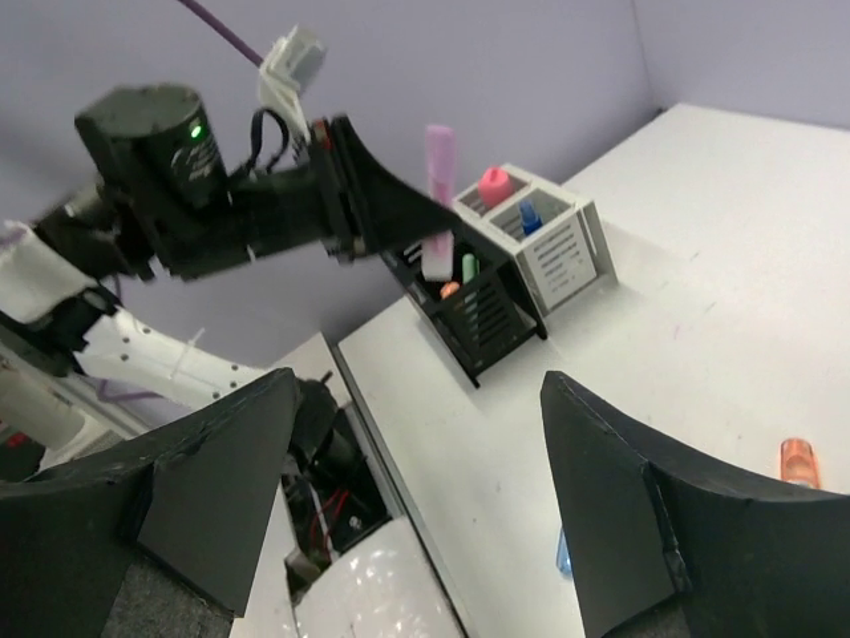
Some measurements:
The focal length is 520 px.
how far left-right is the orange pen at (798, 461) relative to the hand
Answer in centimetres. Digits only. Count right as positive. +28.9
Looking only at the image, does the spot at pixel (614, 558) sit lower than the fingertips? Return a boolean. True
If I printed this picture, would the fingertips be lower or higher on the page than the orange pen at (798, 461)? Higher
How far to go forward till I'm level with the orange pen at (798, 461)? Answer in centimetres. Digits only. 9.3
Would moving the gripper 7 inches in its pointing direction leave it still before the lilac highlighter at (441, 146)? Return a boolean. True
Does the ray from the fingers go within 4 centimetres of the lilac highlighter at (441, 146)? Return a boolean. False
